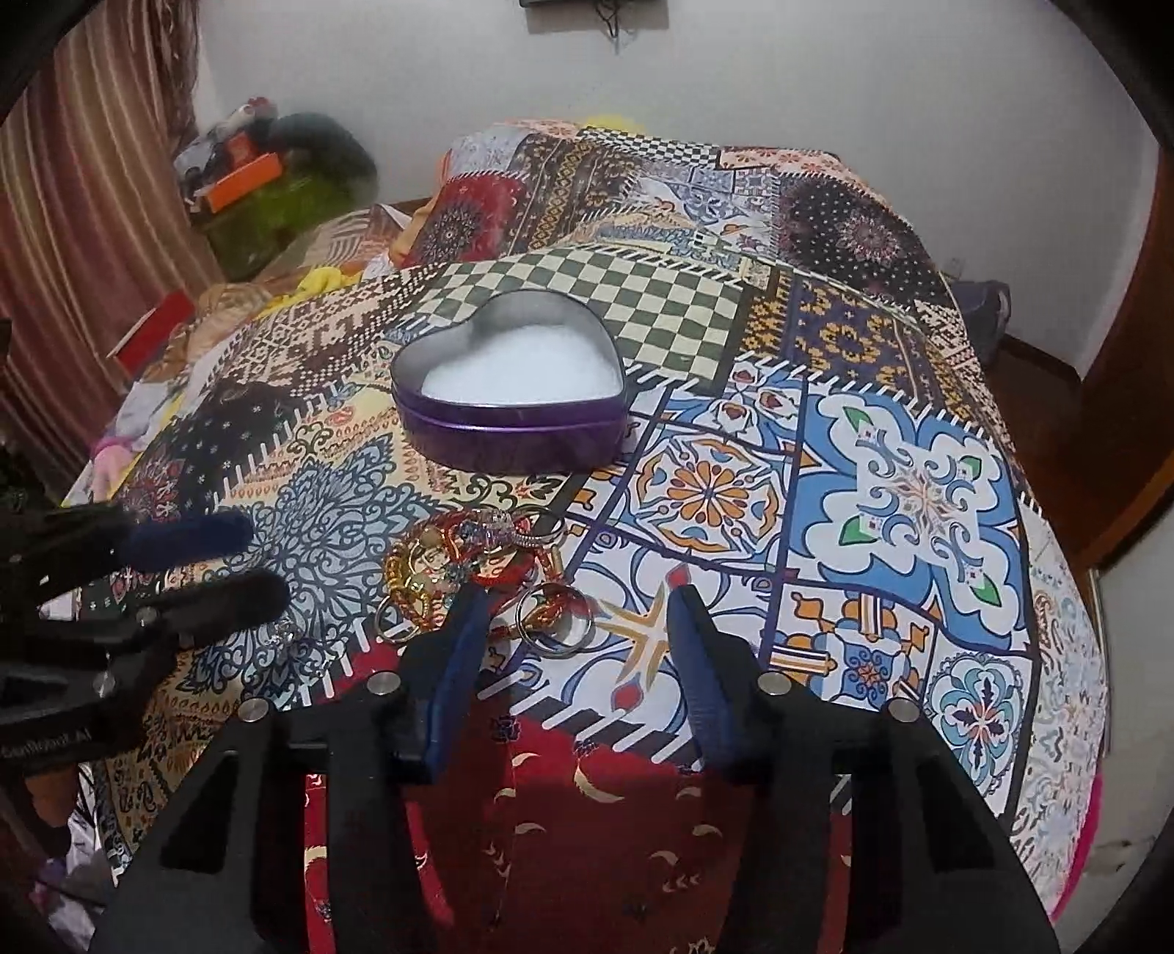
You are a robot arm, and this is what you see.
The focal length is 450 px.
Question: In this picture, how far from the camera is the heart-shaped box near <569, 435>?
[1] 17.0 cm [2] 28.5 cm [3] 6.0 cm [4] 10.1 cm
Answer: 1

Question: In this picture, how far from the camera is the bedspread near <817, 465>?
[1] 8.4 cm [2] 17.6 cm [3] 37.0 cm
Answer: 2

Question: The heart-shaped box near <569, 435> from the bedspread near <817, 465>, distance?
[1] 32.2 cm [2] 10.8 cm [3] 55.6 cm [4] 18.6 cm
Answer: 2

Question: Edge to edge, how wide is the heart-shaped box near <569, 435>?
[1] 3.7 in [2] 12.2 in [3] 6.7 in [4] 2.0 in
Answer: 1

